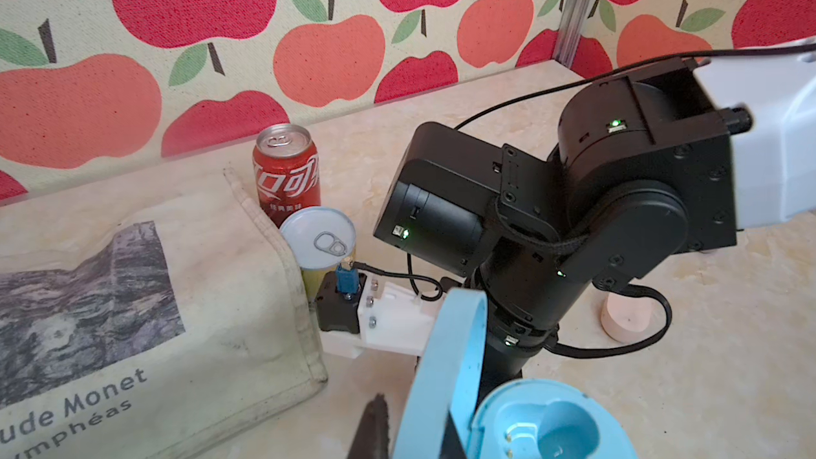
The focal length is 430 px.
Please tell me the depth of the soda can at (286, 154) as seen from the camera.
41.7 centimetres.
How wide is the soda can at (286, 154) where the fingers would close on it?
6.0 centimetres.
